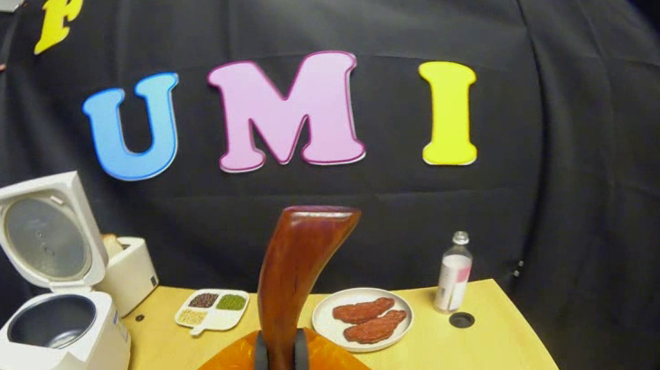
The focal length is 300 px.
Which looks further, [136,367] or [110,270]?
[110,270]

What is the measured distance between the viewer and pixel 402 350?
1.386 ft

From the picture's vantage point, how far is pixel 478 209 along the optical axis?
74.0 cm

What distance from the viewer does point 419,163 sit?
70.6 centimetres

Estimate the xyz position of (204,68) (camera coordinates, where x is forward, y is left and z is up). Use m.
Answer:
(0.620, 0.296, 0.339)

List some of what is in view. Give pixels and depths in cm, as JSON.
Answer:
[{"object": "small bottle", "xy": [455, 269], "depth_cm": 49.3}, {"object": "wooden spoon", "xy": [291, 294], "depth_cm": 10.2}]

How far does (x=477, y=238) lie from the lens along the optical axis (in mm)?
757

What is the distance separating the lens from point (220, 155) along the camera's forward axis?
673 millimetres

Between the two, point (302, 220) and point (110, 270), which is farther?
point (110, 270)

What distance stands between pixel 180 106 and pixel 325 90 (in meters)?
0.362

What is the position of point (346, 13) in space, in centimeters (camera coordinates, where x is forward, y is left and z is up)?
(61.6, -6.5, 49.6)

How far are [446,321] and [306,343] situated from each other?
0.502 metres

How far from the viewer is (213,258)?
733mm

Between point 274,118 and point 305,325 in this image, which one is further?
point 274,118

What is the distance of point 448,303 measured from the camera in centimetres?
50.5

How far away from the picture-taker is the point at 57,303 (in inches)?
12.25

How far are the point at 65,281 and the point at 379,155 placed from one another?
76.5cm

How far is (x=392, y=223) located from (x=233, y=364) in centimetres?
67.4
